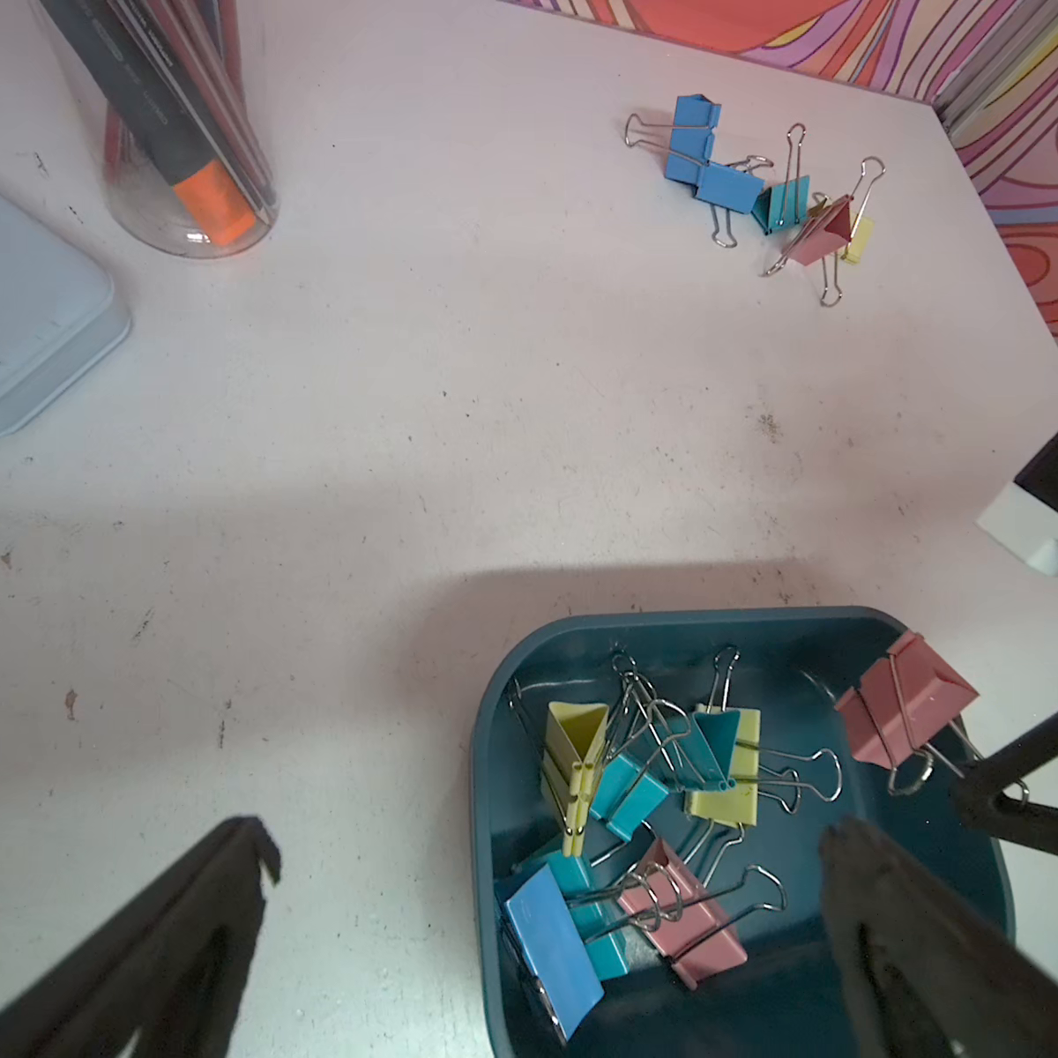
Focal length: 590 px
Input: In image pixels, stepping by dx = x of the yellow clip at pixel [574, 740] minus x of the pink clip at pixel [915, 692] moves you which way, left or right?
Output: left
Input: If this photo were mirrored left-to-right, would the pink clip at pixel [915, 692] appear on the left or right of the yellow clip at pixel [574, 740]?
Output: left
